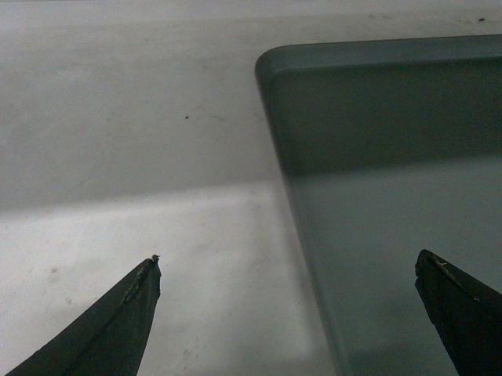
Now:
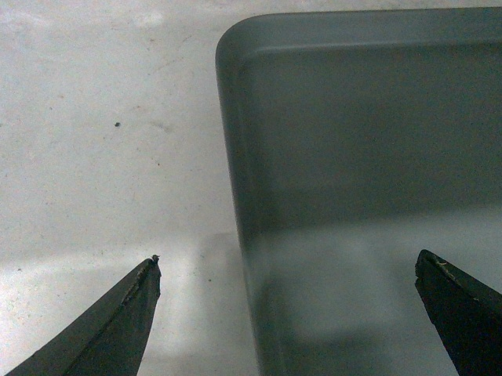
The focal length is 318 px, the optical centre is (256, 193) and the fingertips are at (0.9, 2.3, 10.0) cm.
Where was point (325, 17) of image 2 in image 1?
[326, 47]
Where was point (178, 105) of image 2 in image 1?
[228, 105]
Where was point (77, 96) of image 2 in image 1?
[157, 102]
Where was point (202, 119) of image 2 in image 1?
[246, 113]
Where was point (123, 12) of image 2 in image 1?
[184, 50]
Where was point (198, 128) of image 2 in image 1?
[244, 119]
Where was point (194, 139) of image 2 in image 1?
[242, 125]
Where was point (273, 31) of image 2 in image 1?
[290, 57]
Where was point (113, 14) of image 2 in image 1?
[177, 52]
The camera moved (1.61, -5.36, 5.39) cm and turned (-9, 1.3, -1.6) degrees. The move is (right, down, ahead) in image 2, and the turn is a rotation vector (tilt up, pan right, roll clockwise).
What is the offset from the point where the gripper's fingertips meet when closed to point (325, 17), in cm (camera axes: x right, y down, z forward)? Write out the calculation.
Same point in image 1: (326, 47)
Lens distortion: small
Without the rotation = (326, 47) rotated by (9, -1.3, 1.6) degrees = (330, -16)
Parallax in y = -16 - 17 = -33 px
Pixels from centre = -16 - 193 = -209 px
Depth = (focal length * move down - pixels from centre * move ahead) / parallax = (318 * (-5.36) - (-209) * 5.39) / (-33) = (-1704.48 - (-1126.51)) / (-33) = -577.97 / (-33) = 17.5 cm
Right of the camera = (x - centre x) * depth / focal length = (325 - 256) * 17.5 / 318 = 3.8 cm
Down from the camera = (y - centre y) * depth / focal length = (17 - 193) * 17.5 / 318 = -9.7 cm
From the fingertips = (right, down, depth) - fingertips = (3.8, -9.7, 17.5) - (0.9, 2.3, 10.0) = (2.9, -12.0, 7.5) cm
Between the fingers? no
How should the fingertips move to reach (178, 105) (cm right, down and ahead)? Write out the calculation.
Same point in image 1: (228, 105)
Lens distortion: small
Without the rotation = (228, 105) rotated by (9, -1.3, 1.6) degrees = (222, 47)
Parallax in y = 47 - 105 = -58 px
Pixels from centre = 47 - 193 = -146 px
Depth = (focal length * move down - pixels from centre * move ahead) / parallax = (318 * (-5.36) - (-146) * 5.39) / (-58) = (-1704.48 - (-786.94)) / (-58) = -917.54 / (-58) = 15.8 cm
Right of the camera = (x - centre x) * depth / focal length = (178 - 256) * 15.8 / 318 = -3.9 cm
Down from the camera = (y - centre y) * depth / focal length = (105 - 193) * 15.8 / 318 = -4.4 cm
From the fingertips = (right, down, depth) - fingertips = (-3.9, -4.4, 15.8) - (0.9, 2.3, 10.0) = (-4.8, -6.7, 5.8) cm
Between the fingers? no
